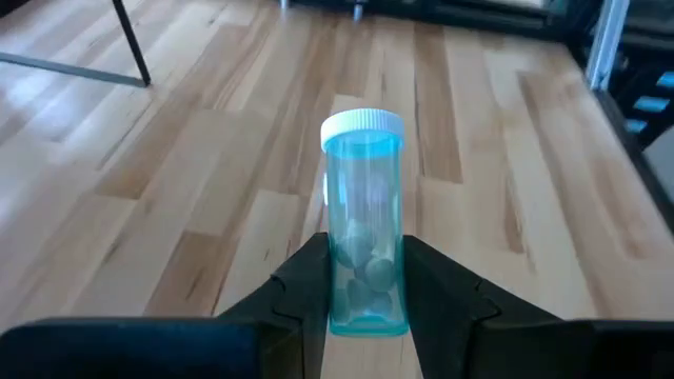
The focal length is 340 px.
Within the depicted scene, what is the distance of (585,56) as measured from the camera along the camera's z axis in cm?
45.6

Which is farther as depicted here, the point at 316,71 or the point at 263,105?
the point at 316,71

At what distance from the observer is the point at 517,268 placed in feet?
0.841

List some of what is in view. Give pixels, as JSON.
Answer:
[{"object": "pale green clear-plastic medicine bottle", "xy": [364, 215]}]

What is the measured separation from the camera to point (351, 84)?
15.04 inches

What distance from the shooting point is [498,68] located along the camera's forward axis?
433 millimetres

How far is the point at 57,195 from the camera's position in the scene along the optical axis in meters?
0.259

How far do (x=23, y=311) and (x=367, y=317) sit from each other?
0.770ft

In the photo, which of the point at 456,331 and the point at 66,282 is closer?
the point at 456,331

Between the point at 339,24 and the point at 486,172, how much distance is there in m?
0.291

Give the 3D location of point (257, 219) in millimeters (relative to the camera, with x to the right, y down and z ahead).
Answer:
(-63, 21, 263)

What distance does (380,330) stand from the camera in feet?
0.299

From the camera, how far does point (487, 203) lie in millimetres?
294

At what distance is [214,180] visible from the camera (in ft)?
0.926

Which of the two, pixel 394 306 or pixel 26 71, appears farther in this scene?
pixel 26 71

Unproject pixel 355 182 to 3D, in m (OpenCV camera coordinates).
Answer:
(0.005, -0.003, 0.097)

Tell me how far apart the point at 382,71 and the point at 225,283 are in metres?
0.300

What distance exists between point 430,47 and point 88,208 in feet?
1.371
